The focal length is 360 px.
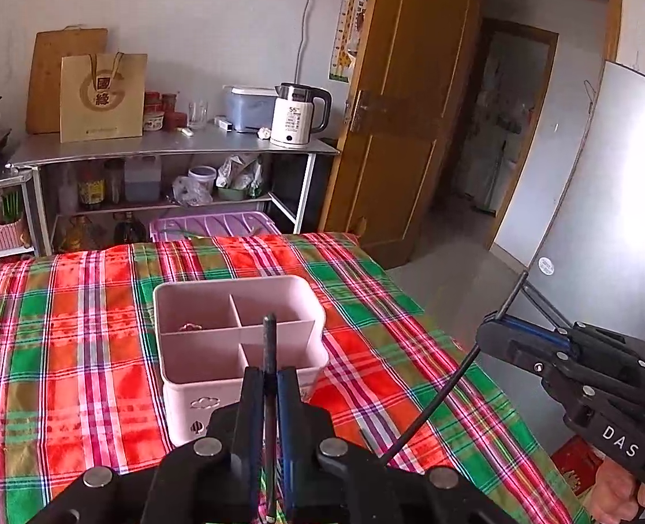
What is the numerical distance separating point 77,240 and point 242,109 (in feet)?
2.858

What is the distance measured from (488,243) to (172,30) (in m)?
2.835

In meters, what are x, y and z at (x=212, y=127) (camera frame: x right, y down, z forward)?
(-0.444, -0.569, 1.361)

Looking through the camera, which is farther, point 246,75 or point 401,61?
point 246,75

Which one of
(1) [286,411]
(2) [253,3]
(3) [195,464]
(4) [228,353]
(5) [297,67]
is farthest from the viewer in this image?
(5) [297,67]

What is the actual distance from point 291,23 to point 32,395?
170.8 cm

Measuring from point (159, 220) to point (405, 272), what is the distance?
1.462 m

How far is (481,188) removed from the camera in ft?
12.425

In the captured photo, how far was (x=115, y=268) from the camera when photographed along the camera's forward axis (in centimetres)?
49.7

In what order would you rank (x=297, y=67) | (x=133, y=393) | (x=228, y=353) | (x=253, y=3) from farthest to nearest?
1. (x=297, y=67)
2. (x=253, y=3)
3. (x=133, y=393)
4. (x=228, y=353)

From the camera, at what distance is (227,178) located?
1.477 metres

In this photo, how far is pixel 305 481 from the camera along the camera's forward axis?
0.225 feet

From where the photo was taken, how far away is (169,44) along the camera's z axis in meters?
1.182

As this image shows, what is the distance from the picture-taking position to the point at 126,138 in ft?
3.541

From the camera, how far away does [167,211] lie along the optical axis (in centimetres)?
144.1

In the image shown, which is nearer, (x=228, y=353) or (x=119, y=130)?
(x=228, y=353)

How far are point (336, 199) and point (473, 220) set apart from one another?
8.115ft

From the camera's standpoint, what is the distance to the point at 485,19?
2.455 m

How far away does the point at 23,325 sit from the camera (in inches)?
13.72

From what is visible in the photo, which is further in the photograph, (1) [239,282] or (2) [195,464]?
(1) [239,282]

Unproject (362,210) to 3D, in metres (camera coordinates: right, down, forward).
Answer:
(0.194, -0.244, 1.691)

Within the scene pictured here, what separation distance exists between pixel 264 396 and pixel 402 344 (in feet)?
1.454

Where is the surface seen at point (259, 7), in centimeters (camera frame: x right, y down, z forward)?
(-23.3, -114.9, 127.7)
